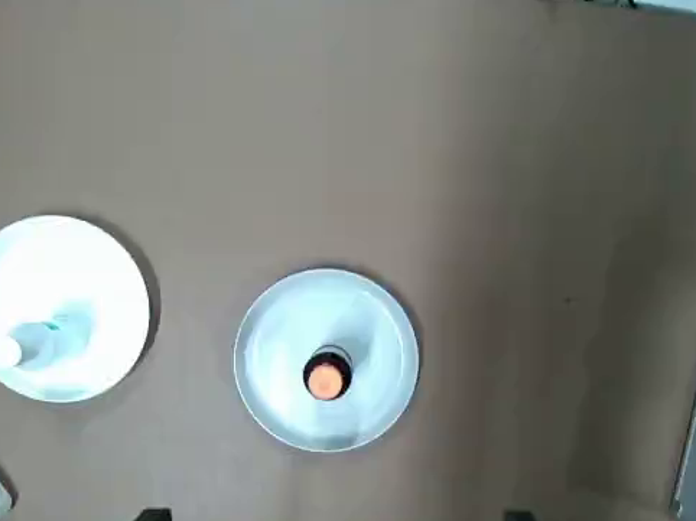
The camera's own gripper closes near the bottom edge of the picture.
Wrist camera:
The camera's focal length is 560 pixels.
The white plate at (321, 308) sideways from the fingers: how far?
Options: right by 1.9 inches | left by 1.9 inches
left by 1.9 inches
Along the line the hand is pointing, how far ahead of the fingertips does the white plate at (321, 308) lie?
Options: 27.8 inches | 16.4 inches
16.4 inches
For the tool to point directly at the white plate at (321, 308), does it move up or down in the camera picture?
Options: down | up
up
